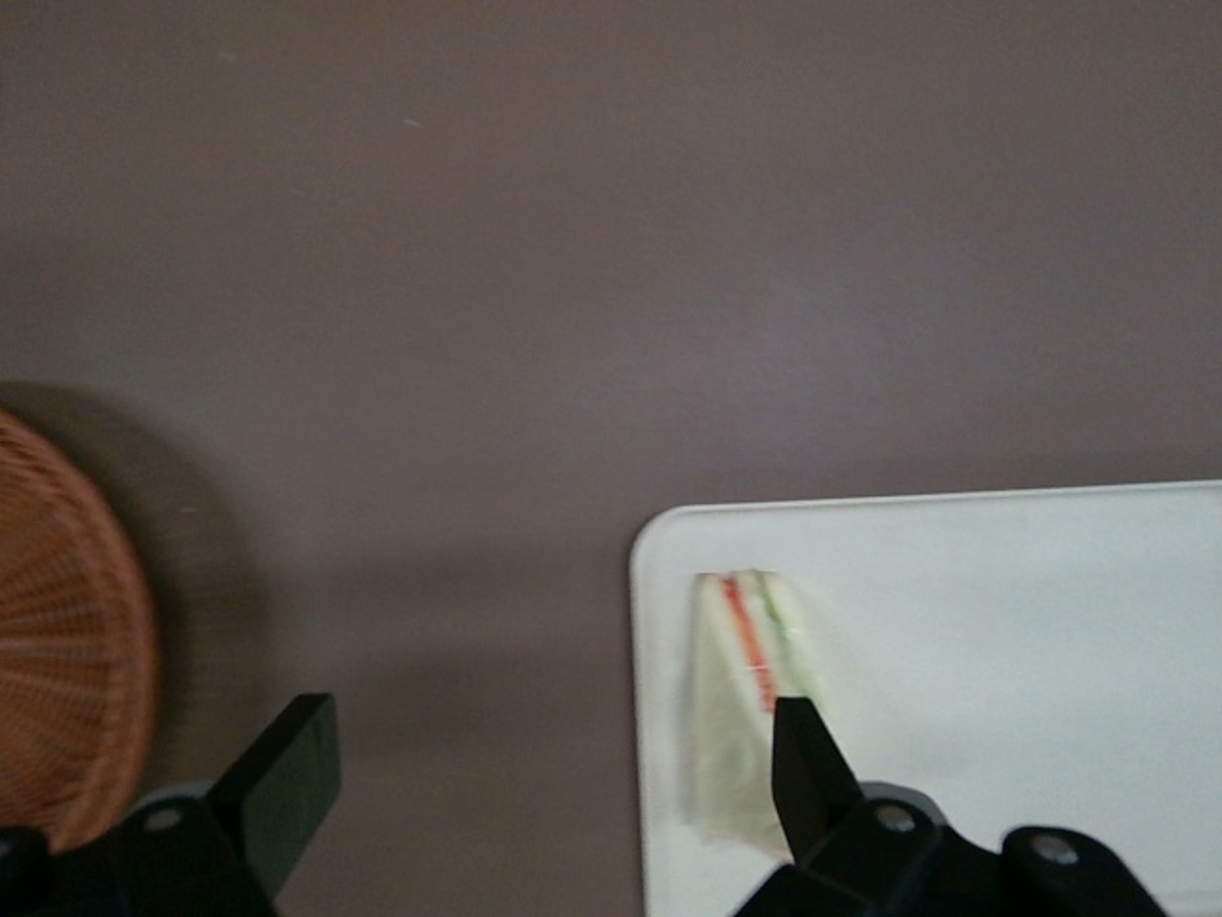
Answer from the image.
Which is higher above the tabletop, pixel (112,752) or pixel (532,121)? pixel (112,752)
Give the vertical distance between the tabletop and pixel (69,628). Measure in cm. 1.5 centimetres
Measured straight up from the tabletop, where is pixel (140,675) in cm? 5.2 centimetres
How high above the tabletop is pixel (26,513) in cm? 1.8 centimetres
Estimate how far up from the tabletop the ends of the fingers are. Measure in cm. 25.8 centimetres
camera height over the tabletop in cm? 42.0 centimetres
